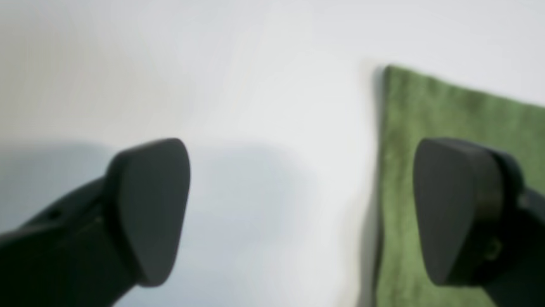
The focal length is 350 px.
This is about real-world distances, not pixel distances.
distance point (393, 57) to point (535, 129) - 8.5cm
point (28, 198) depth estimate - 15.4cm
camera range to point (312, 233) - 15.0cm
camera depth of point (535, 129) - 17.0cm
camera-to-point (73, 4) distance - 19.1cm
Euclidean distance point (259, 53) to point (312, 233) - 9.5cm
